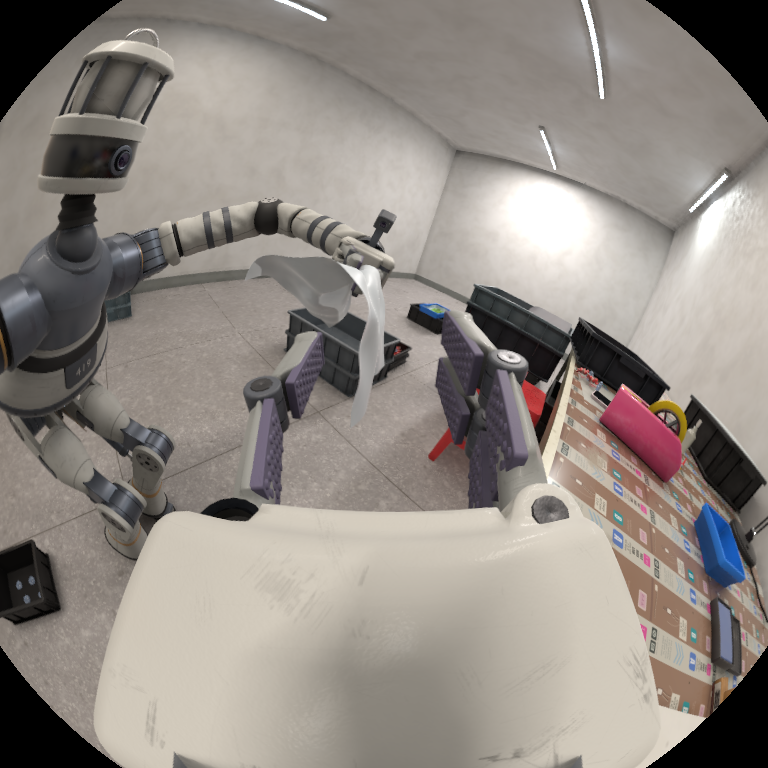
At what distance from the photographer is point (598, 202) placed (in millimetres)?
2698

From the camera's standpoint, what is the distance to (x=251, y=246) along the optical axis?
2.606m

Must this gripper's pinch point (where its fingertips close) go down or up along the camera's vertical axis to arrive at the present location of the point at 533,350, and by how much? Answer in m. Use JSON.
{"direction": "up", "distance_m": 0.163}

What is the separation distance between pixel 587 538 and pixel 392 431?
54.78 inches

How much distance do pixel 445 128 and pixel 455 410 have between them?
495.1 cm

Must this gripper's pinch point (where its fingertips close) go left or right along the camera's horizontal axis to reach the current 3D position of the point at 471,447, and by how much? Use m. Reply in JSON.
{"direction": "right", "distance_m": 0.036}

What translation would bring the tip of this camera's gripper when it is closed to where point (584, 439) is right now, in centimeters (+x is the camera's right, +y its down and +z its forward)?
(32.9, 10.0, 24.1)

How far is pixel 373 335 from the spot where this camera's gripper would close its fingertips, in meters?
0.086

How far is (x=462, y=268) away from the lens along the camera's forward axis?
455.1 centimetres

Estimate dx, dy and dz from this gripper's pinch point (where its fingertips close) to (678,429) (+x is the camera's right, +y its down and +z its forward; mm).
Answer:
(563, 96, 186)

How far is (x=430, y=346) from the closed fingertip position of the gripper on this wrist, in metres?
2.429

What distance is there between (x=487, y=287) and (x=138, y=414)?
198.8 centimetres

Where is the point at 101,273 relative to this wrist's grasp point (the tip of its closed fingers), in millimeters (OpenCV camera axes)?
(-409, -151, 104)

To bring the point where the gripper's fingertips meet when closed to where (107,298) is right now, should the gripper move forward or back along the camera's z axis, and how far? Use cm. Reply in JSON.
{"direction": "forward", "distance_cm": 16.9}

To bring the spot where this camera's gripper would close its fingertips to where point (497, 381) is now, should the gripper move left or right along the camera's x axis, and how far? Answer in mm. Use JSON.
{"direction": "right", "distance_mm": 36}

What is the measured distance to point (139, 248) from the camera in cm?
32.0

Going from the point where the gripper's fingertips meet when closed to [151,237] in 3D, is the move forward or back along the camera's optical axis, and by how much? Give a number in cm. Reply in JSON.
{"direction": "forward", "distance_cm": 22.8}

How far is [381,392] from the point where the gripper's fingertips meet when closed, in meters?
1.541

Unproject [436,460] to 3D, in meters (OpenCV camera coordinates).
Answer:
(0.255, 0.372, 1.313)

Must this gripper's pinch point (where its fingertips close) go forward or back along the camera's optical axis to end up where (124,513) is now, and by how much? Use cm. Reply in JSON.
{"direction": "forward", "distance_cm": 21.2}
